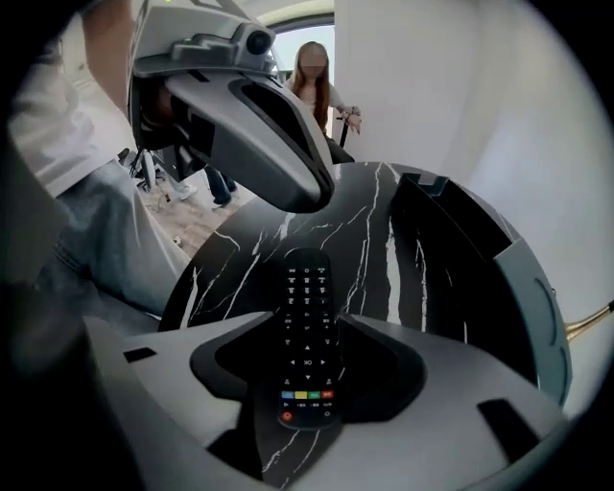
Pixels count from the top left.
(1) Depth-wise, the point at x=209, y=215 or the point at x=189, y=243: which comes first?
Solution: point at x=189, y=243
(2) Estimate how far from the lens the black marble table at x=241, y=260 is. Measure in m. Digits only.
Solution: 0.17
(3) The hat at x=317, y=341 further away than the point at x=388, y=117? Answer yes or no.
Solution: hat not visible
